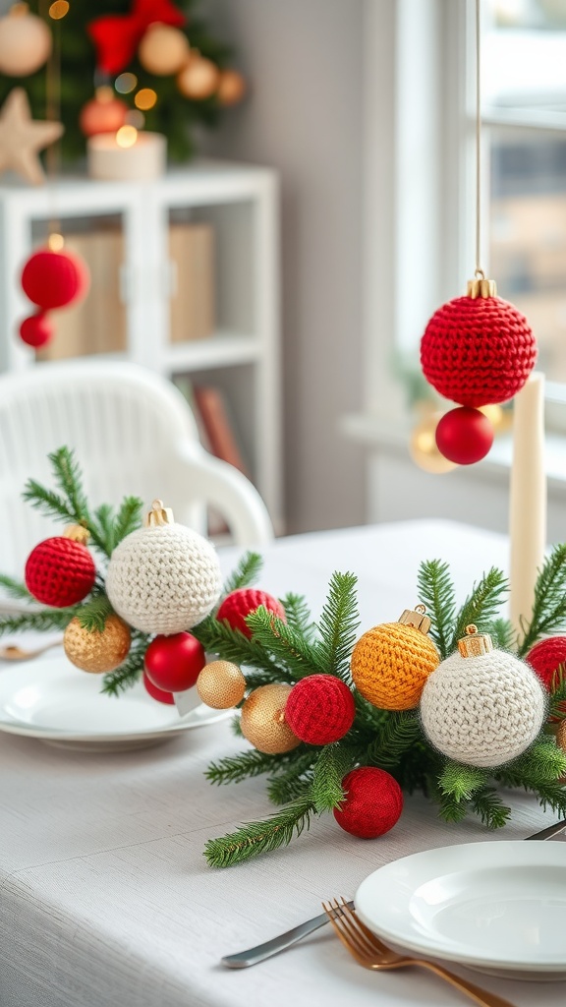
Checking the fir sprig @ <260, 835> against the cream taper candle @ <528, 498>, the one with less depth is the fir sprig.
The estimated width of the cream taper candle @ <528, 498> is 0.03 meters.
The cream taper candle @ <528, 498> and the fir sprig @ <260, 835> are 0.41 meters apart.
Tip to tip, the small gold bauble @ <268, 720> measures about 0.05 meters.
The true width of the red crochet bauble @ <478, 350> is 0.08 meters.
